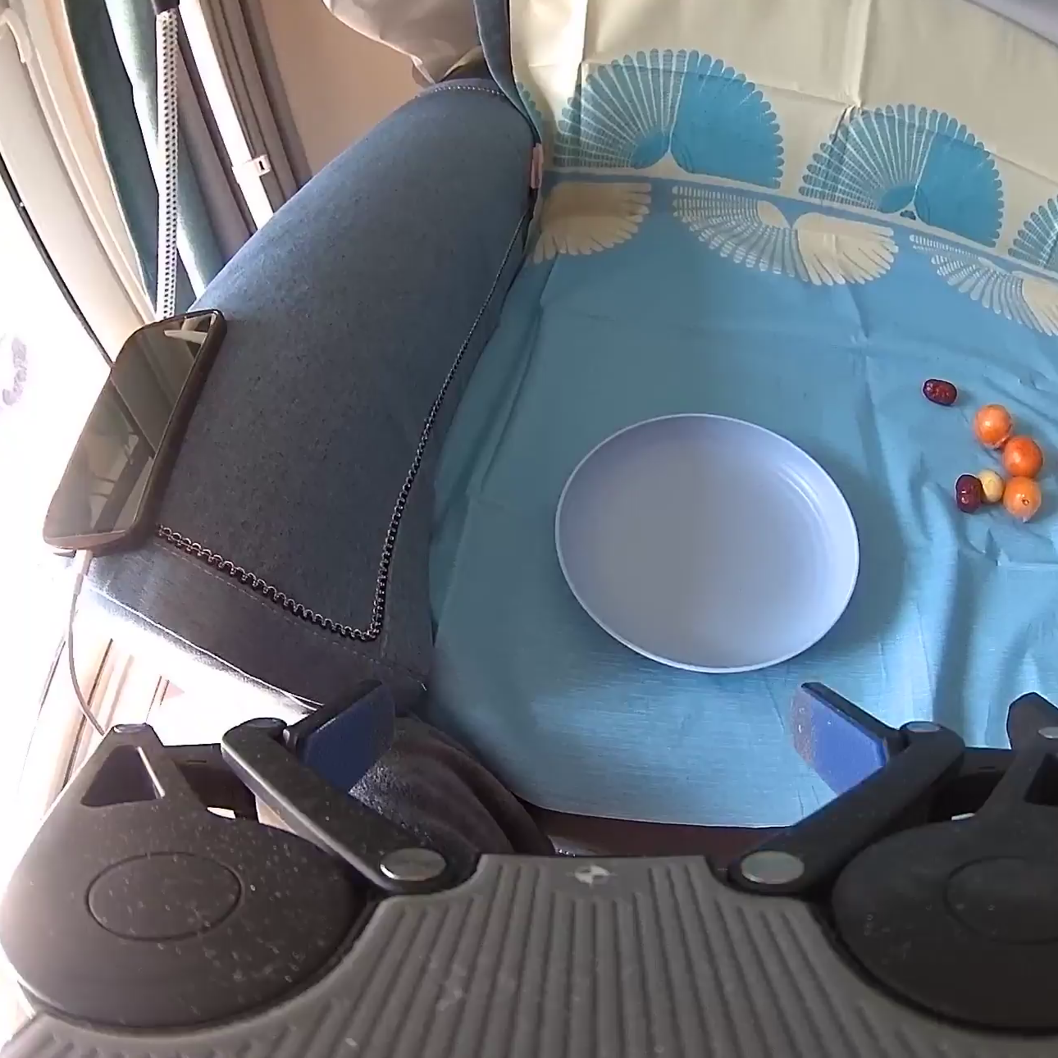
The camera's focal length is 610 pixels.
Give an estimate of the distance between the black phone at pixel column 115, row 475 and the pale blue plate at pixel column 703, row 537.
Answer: Estimated: 0.352 metres.
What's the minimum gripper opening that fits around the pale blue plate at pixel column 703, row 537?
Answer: Best guess: 0.195 metres.
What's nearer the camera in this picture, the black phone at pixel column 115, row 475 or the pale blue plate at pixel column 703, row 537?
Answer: Should be the black phone.
